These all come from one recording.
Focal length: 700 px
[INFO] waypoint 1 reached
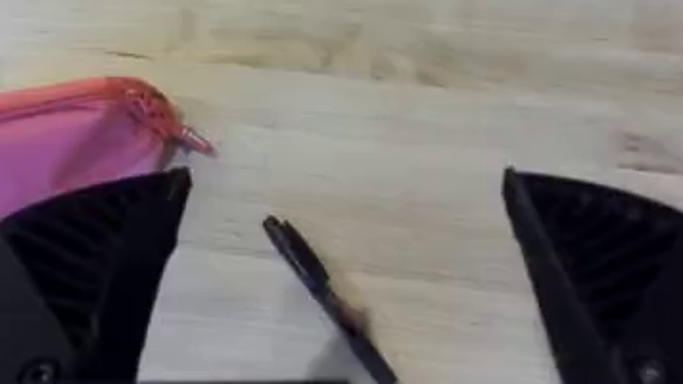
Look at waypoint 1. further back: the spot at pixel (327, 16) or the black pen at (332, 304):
The spot at pixel (327, 16).
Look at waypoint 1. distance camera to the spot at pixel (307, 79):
49cm.
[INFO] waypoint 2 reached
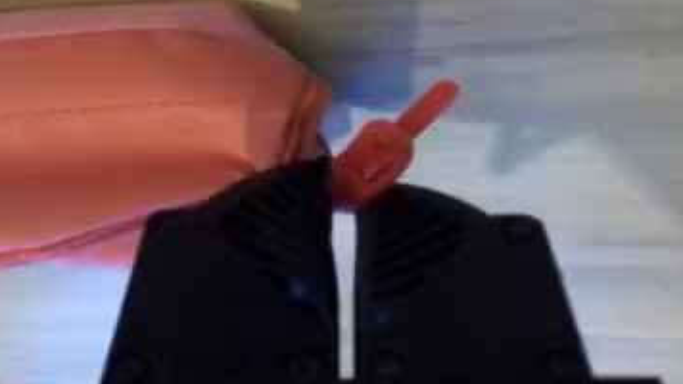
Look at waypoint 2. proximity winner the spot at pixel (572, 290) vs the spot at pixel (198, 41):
The spot at pixel (198, 41).
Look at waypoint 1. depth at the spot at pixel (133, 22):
52cm.
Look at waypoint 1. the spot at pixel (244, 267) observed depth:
45cm.
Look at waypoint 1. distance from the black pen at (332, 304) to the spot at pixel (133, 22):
26cm.
